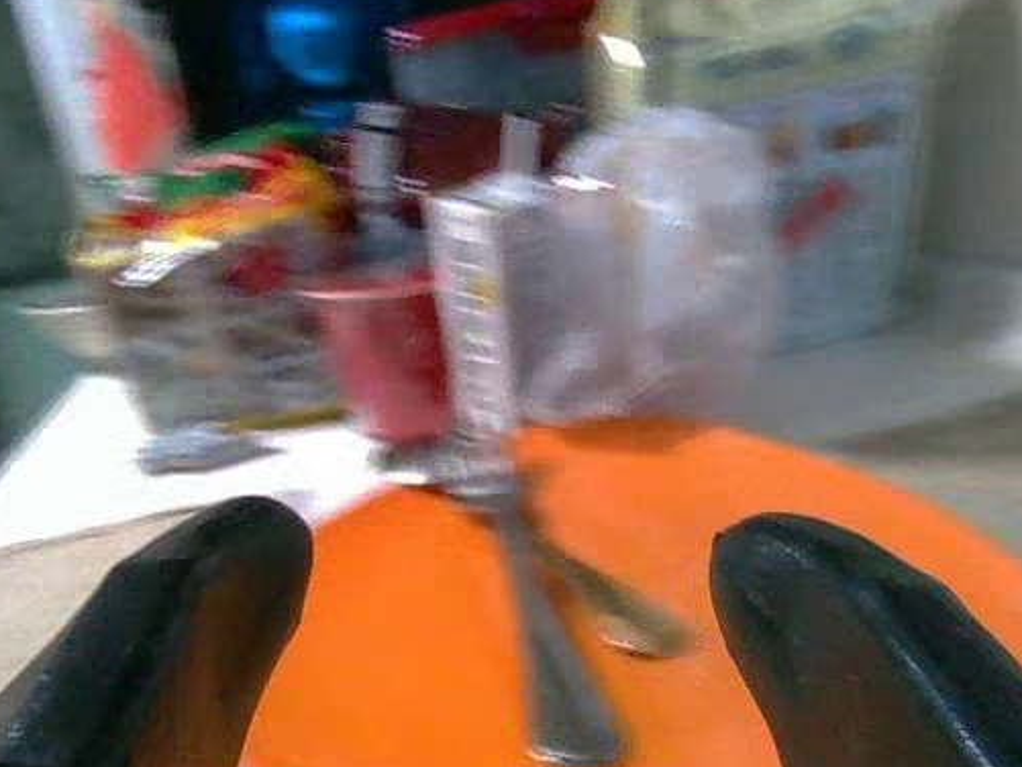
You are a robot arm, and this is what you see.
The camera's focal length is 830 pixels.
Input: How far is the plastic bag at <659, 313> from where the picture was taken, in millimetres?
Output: The plastic bag at <659, 313> sits about 326 mm away.
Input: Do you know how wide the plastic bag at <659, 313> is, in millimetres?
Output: 94 mm
